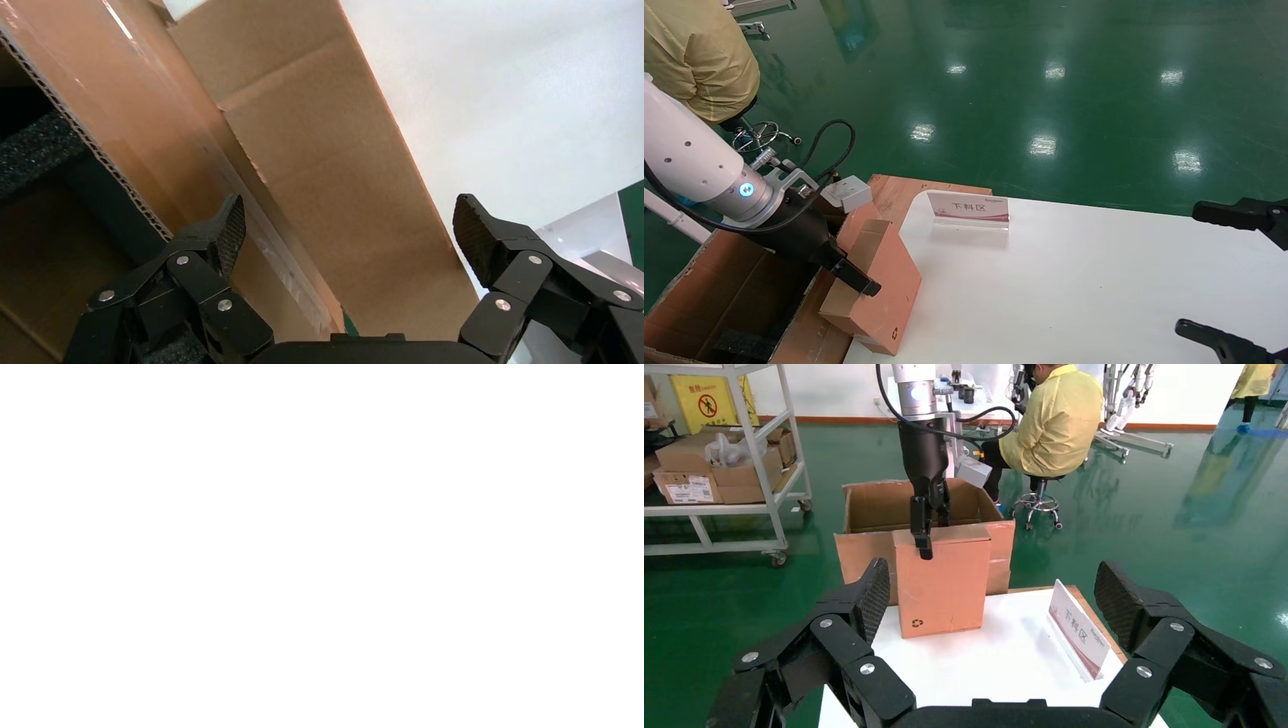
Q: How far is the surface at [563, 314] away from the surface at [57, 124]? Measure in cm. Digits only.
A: 26.2
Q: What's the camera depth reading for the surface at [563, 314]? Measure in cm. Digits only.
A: 9.8
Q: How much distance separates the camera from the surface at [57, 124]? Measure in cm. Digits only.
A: 19.6
